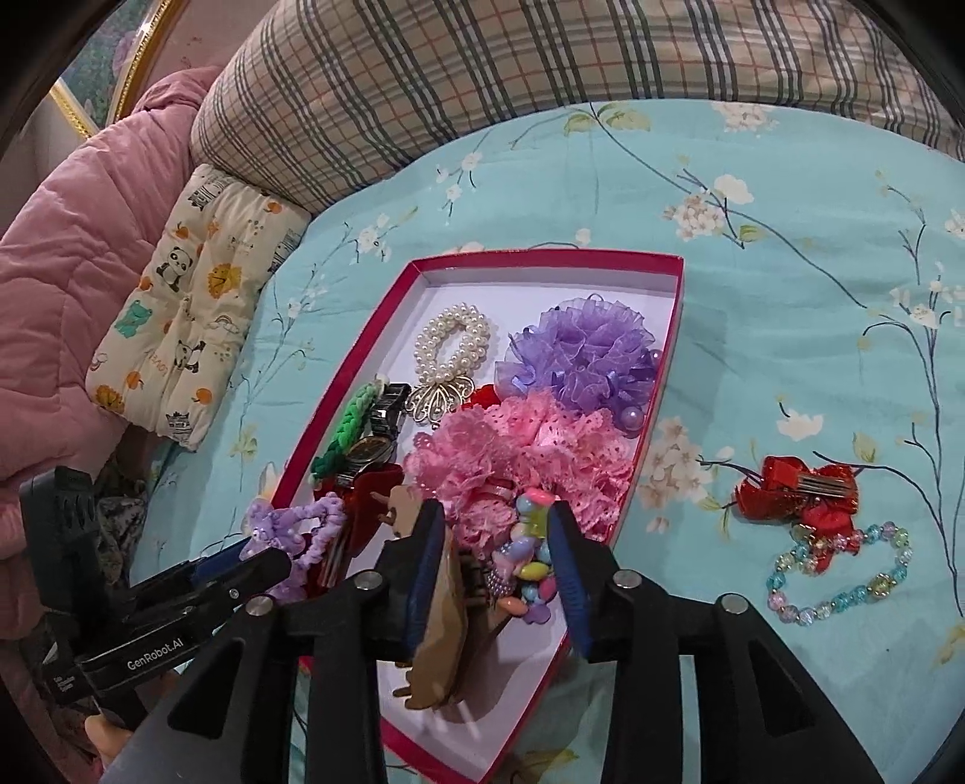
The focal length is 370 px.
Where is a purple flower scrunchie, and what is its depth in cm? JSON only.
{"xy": [588, 350], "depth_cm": 16.5}
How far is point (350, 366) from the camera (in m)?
0.26
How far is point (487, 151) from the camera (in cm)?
29.8
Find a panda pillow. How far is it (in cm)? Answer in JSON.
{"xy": [182, 316], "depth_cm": 41.3}
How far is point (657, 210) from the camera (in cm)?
21.3
